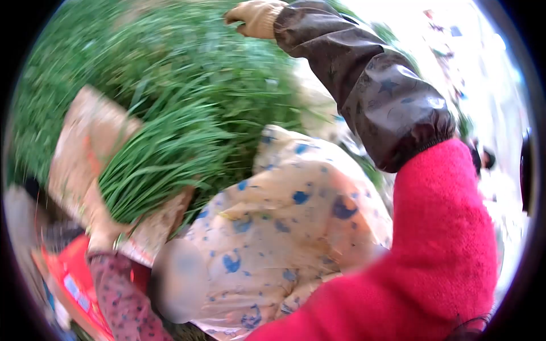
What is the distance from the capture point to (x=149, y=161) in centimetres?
28.4

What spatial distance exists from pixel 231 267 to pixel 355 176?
0.985 feet

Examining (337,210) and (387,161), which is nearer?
(387,161)

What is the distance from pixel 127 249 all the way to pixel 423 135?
570 mm

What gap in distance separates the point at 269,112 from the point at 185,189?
32.7 centimetres

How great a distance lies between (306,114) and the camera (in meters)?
0.572

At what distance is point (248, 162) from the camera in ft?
1.865

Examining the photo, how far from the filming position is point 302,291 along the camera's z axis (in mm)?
273

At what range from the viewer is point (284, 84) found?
1.646 ft

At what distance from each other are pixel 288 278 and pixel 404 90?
0.417m

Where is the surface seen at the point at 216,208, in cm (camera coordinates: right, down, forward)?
(-13.2, 9.2, 42.8)

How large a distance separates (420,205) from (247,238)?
1.193ft

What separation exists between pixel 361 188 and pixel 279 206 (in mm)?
176

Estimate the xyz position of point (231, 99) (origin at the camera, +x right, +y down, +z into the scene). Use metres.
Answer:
(-0.104, -0.205, 0.452)

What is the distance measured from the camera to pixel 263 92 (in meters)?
0.472

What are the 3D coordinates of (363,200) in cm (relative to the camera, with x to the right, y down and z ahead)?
(16.8, 4.9, 27.1)

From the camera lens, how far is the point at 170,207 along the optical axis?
0.347 meters

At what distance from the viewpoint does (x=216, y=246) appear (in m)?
0.324

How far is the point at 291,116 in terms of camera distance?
560mm
